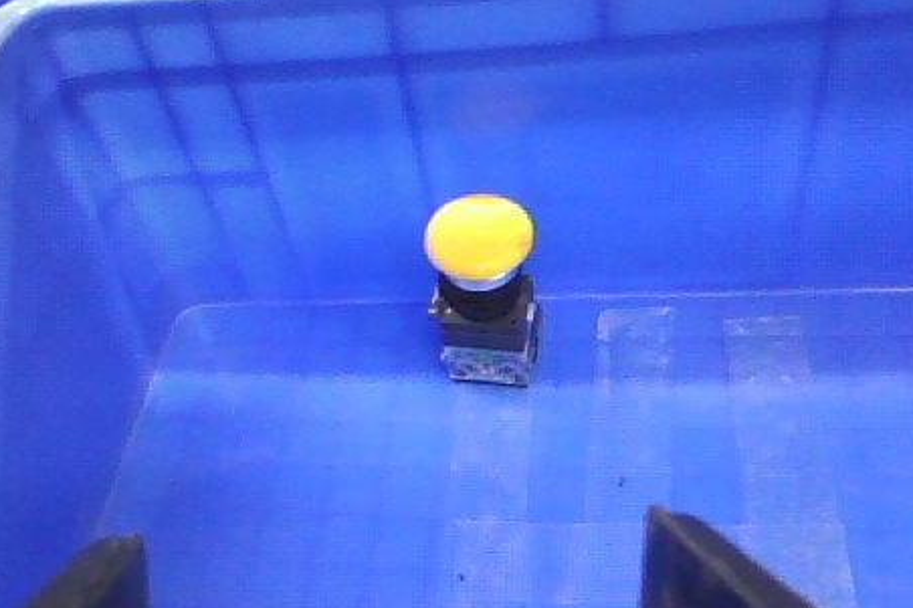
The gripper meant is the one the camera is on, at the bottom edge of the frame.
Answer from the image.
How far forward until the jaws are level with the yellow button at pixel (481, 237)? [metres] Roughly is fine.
0.24
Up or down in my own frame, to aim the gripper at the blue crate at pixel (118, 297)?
down
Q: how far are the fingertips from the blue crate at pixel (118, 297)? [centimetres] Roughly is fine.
32
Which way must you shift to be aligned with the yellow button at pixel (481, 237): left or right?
right
